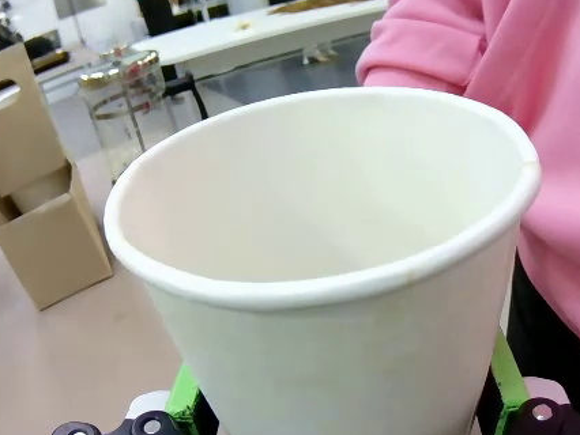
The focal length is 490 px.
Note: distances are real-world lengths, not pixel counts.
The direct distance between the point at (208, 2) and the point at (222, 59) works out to three hundred eighty-four centimetres.
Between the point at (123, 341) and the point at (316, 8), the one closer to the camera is the point at (123, 341).
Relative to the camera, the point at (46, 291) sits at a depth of forty-two centimetres.
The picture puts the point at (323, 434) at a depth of nine centimetres.
